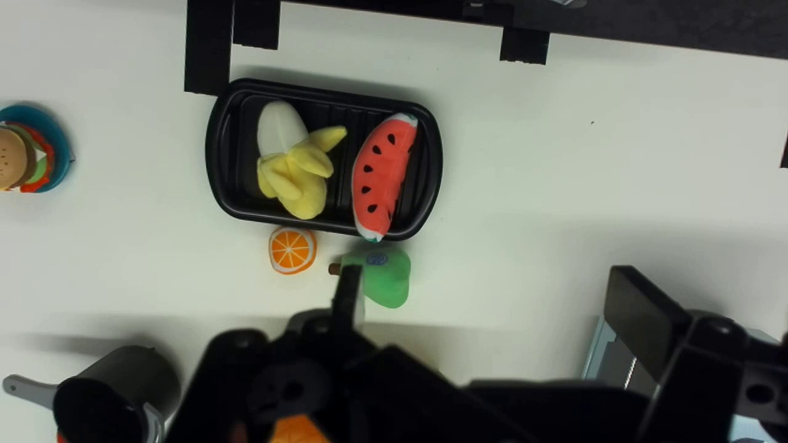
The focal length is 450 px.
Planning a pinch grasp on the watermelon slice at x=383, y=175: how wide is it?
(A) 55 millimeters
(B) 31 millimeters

A

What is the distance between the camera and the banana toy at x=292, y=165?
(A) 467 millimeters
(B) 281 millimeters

A

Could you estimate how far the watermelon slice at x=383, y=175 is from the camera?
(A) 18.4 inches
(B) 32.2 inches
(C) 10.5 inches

A

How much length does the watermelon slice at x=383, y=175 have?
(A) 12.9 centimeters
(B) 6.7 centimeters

A

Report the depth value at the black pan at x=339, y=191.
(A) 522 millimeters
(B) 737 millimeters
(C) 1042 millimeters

A

